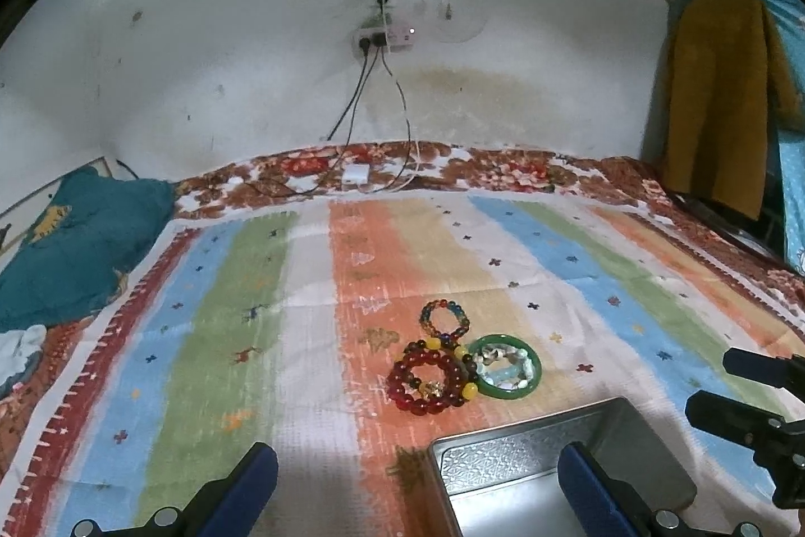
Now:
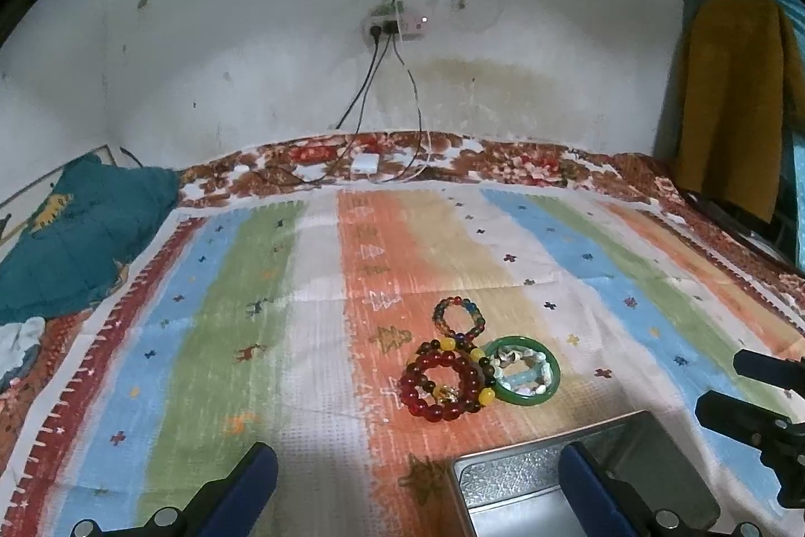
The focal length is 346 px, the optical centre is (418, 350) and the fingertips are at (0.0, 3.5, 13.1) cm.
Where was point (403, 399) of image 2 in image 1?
[391, 394]
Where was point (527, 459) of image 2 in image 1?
[505, 444]
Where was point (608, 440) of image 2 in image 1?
[586, 427]
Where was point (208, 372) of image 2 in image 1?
[206, 374]
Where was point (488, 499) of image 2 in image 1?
[471, 485]
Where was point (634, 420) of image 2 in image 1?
[610, 407]
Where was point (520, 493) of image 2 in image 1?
[502, 480]
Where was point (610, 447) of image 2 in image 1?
[589, 434]
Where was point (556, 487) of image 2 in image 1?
[538, 475]
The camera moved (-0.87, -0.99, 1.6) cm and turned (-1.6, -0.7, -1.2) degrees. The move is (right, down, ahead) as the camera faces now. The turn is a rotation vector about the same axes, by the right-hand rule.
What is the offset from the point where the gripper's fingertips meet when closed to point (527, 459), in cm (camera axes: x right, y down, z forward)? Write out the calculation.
Same point in image 1: (505, 444)
Lens distortion: too large to triangulate
Estimated depth ~ 17.9 cm
Right of the camera ~ 6.1 cm
Down from the camera ~ 6.0 cm
From the fingertips = (right, down, depth) - fingertips = (6.1, 6.0, 17.9) - (0.0, 3.5, 13.1) = (6.1, 2.5, 4.8) cm
Between the fingers? no
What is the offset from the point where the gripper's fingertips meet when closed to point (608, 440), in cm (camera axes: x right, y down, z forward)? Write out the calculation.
Same point in image 1: (586, 427)
Lens distortion: too large to triangulate
Estimated depth ~ 19.4 cm
Right of the camera ~ 12.3 cm
Down from the camera ~ 5.8 cm
From the fingertips = (right, down, depth) - fingertips = (12.3, 5.8, 19.4) - (0.0, 3.5, 13.1) = (12.3, 2.3, 6.3) cm
Between the fingers? no
